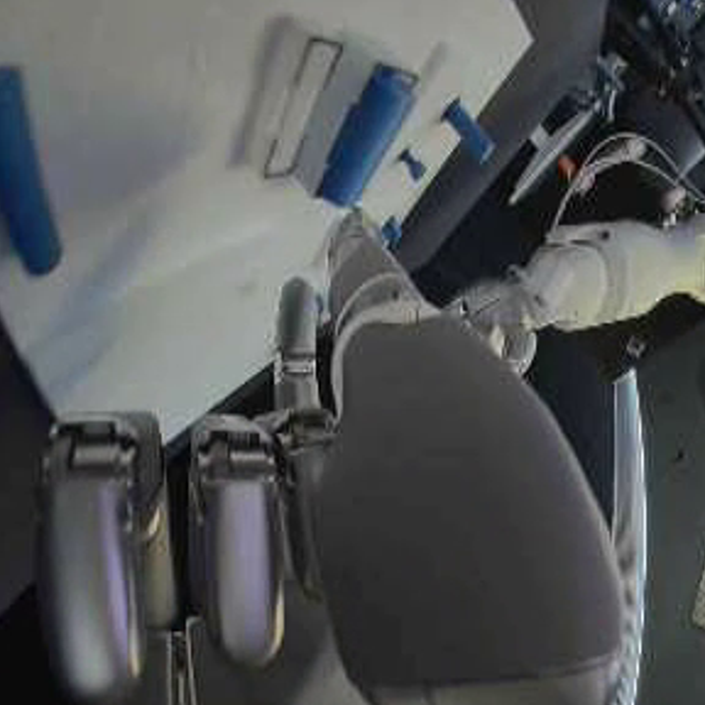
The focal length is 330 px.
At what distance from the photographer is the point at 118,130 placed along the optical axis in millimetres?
81

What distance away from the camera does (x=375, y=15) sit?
0.121 m

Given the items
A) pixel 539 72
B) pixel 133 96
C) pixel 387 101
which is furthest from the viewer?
pixel 539 72

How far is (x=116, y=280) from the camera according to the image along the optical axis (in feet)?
0.402

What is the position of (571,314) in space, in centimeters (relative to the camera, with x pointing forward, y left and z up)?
(36.6, -27.8, 4.3)

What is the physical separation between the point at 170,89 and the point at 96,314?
0.288 feet

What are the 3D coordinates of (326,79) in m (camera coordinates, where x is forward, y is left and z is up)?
(0.116, 0.010, 0.088)

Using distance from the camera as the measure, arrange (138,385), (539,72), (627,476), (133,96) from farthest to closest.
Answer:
(627,476)
(539,72)
(138,385)
(133,96)

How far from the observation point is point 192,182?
12.3 centimetres

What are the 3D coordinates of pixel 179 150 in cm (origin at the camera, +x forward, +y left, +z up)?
(10.7, 6.4, 6.2)

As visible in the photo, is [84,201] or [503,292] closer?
[84,201]

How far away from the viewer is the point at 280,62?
10.7cm

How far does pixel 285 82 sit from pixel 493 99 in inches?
11.78

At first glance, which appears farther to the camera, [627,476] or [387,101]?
[627,476]

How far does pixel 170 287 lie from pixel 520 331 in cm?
36.4

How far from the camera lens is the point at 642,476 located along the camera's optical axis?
168.7cm

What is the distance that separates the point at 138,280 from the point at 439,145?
274 mm

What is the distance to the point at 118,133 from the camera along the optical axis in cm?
8.1

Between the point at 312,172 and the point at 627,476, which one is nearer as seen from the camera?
the point at 312,172

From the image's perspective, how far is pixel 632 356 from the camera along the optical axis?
2354 mm

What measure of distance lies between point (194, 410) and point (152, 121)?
26.6cm

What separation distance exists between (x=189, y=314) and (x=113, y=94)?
5.22 inches

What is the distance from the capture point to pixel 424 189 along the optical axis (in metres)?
0.368
